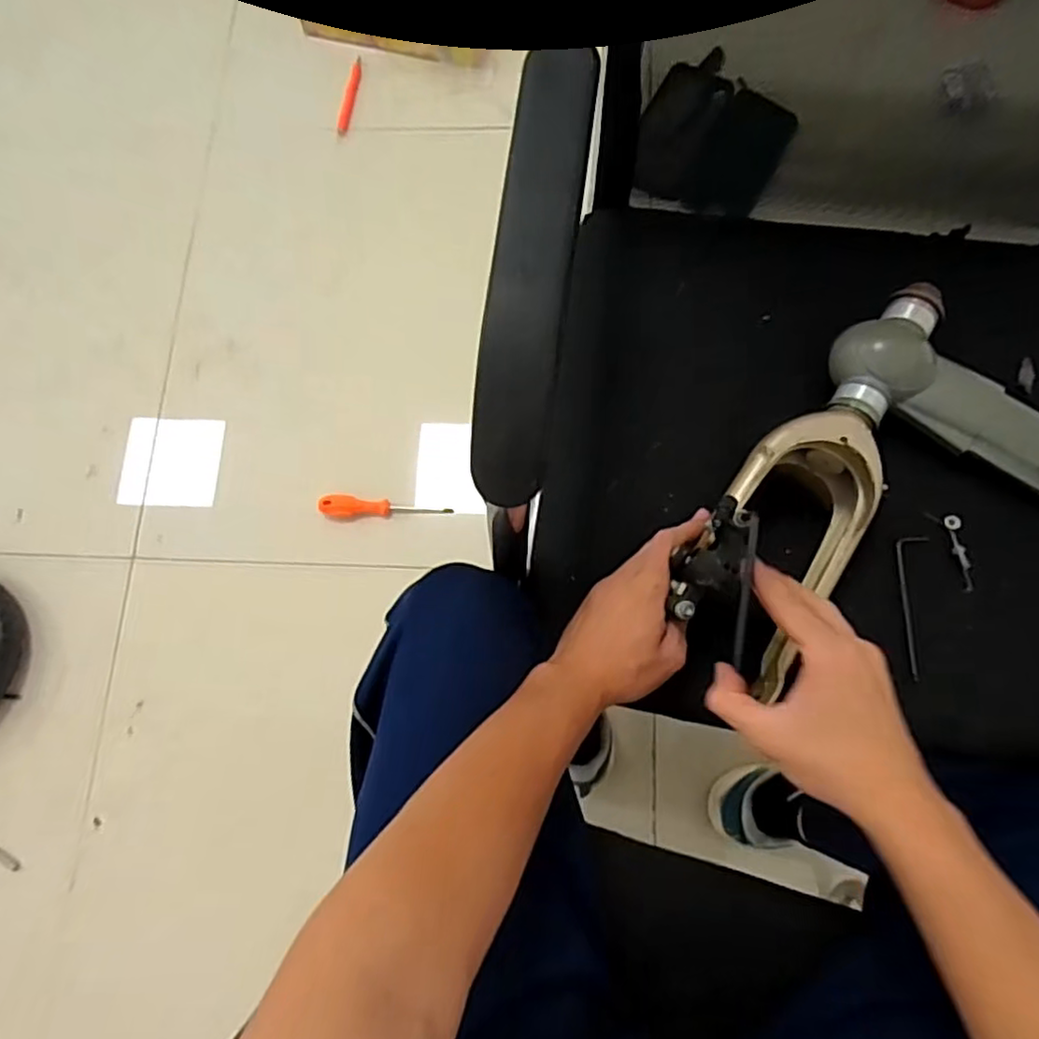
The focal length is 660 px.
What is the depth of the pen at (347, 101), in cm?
122.3
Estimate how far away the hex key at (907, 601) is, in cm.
49.8
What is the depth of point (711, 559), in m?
0.431
